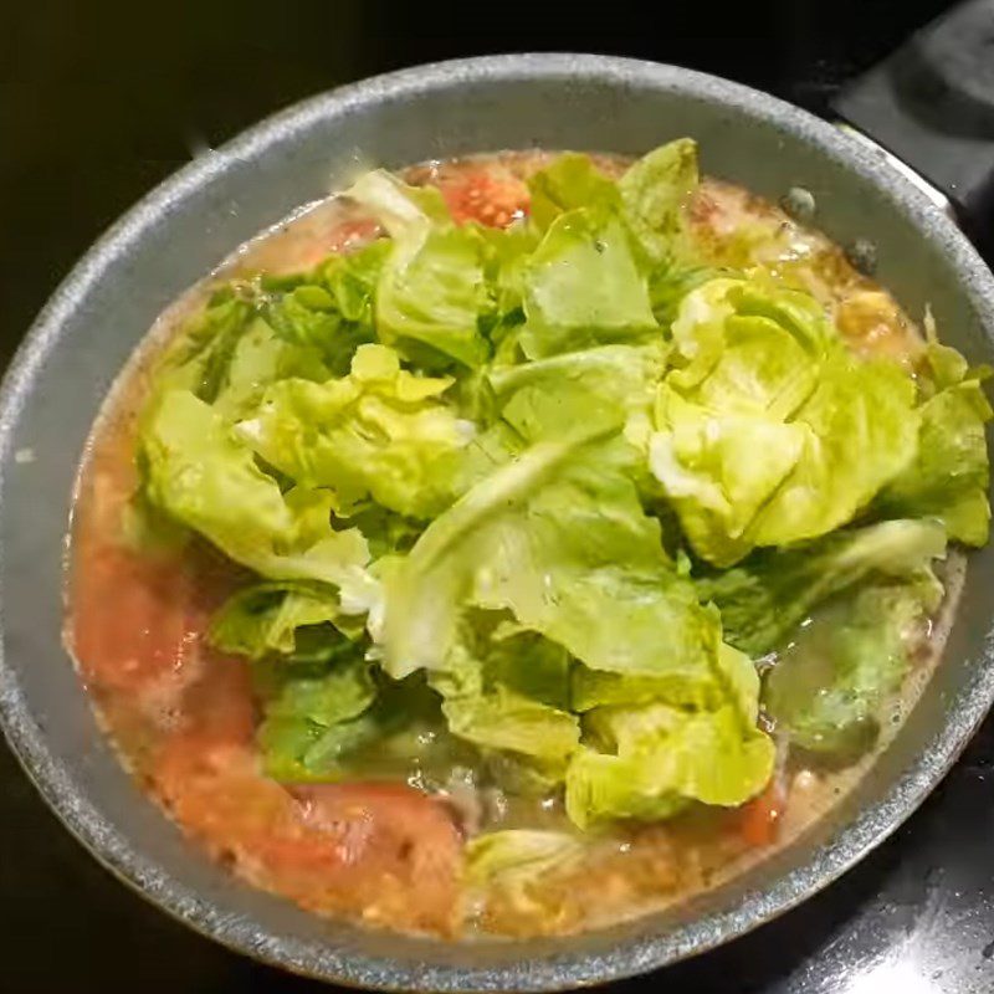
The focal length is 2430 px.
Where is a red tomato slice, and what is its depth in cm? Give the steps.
Position in the image: (485, 196)
Opposite edges: (441, 191), (527, 203)
Apparent span = √((527 - 441)² + (203 - 191)²) = 87 px
Actual span ≈ 2.4 cm
Distance = focal length · actual span / apparent span = 2430 · 2.4 / 87 = 67.0 cm
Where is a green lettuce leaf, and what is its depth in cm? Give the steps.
Position in the image: (772, 423)
Opposite edges: (739, 281), (802, 539)
Apparent span = √((802 - 739)² + (539 - 281)²) = 266 px
Actual span ≈ 6.2 cm
Distance = focal length · actual span / apparent span = 2430 · 6.2 / 266 = 56.6 cm
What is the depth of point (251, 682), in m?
0.603
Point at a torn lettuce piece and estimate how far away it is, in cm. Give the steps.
Position in the image: (553, 570)
Opposite edges: (409, 556), (692, 588)
Apparent span = √((692 - 409)² + (588 - 556)²) = 285 px
Actual span ≈ 6.5 cm
Distance = focal length · actual span / apparent span = 2430 · 6.5 / 285 = 55.4 cm
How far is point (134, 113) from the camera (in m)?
0.783
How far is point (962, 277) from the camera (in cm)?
61.4
